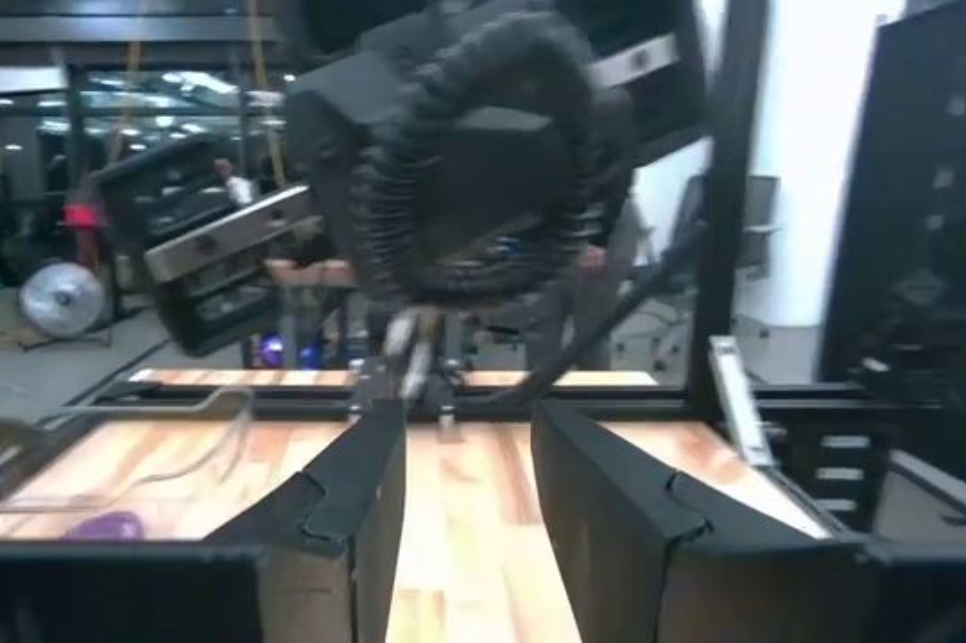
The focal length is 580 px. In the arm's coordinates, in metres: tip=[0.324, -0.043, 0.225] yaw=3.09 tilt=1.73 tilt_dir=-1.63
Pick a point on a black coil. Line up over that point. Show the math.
Black coil: at (520, 49)
Spot straight below the gripper: (473, 427)
Offset right in the picture ~ 0.007 m
Offset up in the picture ~ -0.009 m (measured parallel to the ground, though from here the point appears above the landing spot)
Picture right, in the arm's axes = (cos(yaw), sin(yaw)) = (cos(3.09), sin(3.09)) = (-0.999, 0.052)
Picture up, in the arm's axes = (-sin(yaw), cos(yaw)) = (-0.052, -0.999)
Move = offset right * picture right + offset up * picture up = 0.007 * (-0.999, 0.052) + (-0.009) * (-0.052, -0.999) = (-0.007, 0.009) m
Target = tip + move = (0.324, -0.043) + (-0.007, 0.009) = (0.317, -0.034) m
Distance to move = sqrt((-0.007)**2 + 0.009**2) = 0.011 m
Lined up to begin with (within 0.02 m)? 0.011 < 0.02, so yes
